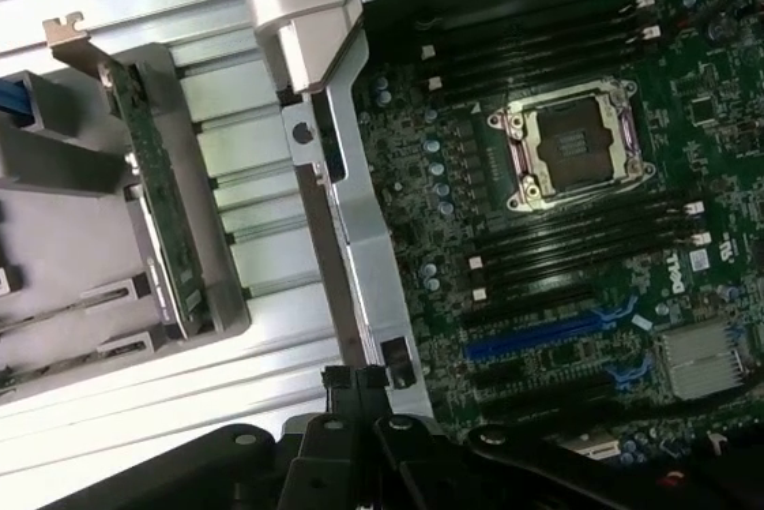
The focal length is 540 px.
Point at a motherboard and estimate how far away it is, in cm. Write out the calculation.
Location: (565, 154)
Edges: (552, 8), (630, 464)
Apparent span = √((630 - 552)² + (464 - 8)²) = 463 px
Physical span ≈ 30.6 cm
Distance from the camera = focal length × physical span / apparent span = 540 × 30.6 / 463 = 35.7 cm
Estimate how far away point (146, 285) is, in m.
0.356
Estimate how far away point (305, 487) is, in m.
0.083
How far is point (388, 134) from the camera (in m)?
0.353
